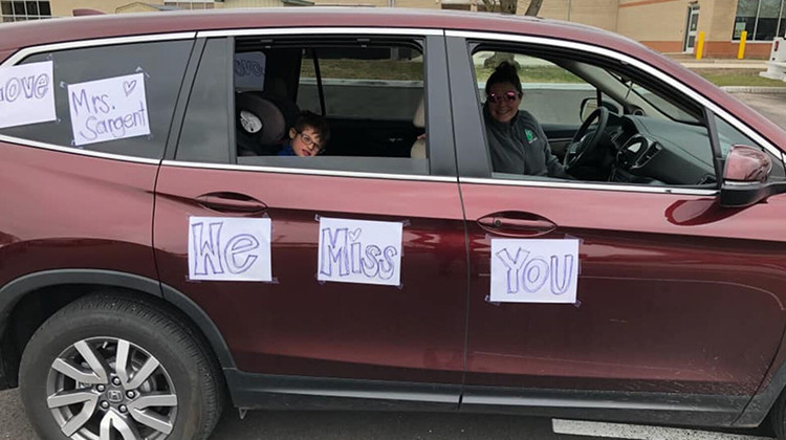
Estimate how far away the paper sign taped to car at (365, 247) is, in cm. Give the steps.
Edge pixels: (317, 251), (401, 251)
Physical size ≈ 29.1 cm
Apparent size = 401 − 317 = 84 px
Focal length ≈ 610 px
Depth = focal length × physical size ÷ apparent size = 610 × 29.1 ÷ 84 = 211.3 cm
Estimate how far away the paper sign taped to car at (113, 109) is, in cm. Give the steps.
Edge pixels: (70, 115), (147, 103)
Physical size ≈ 28.0 cm
Apparent size = √((147 − 70)² + (115 − 103)²) = 78 px
Depth = focal length × physical size ÷ apparent size = 610 × 28.0 ÷ 78 = 219.0 cm
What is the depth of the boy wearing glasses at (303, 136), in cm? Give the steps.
Edge pixels: (277, 154), (325, 119)
Physical size ≈ 27.4 cm
Apparent size = √((325 − 277)² + (154 − 119)²) = 59 px
Depth = focal length × physical size ÷ apparent size = 610 × 27.4 ÷ 59 = 283.3 cm
